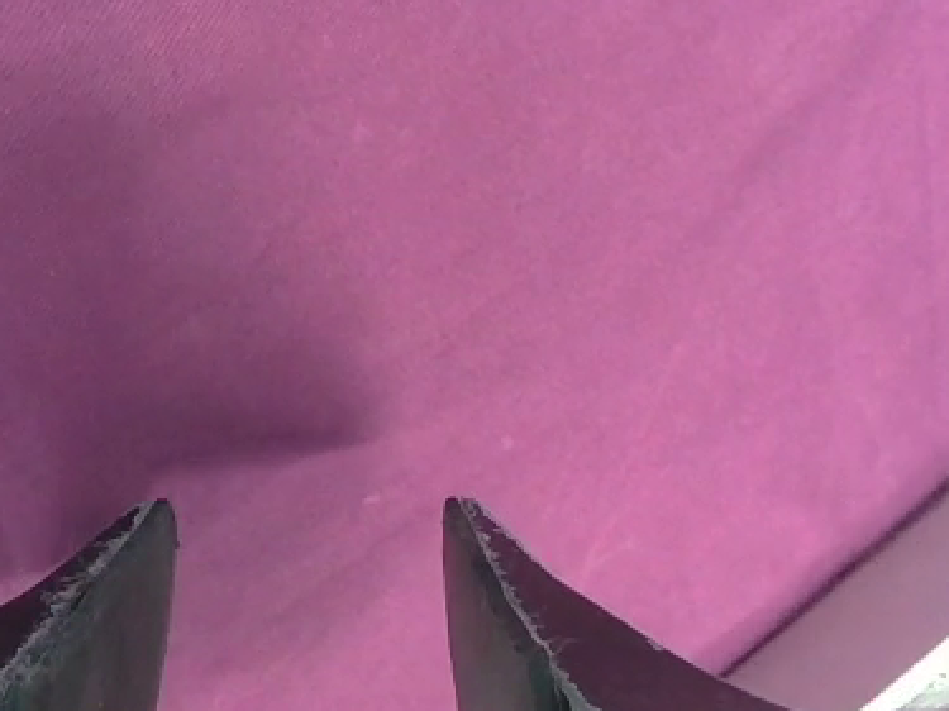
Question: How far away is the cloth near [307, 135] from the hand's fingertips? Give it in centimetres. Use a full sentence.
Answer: Right now, the cloth near [307, 135] is 5.5 centimetres from the gripper tips.

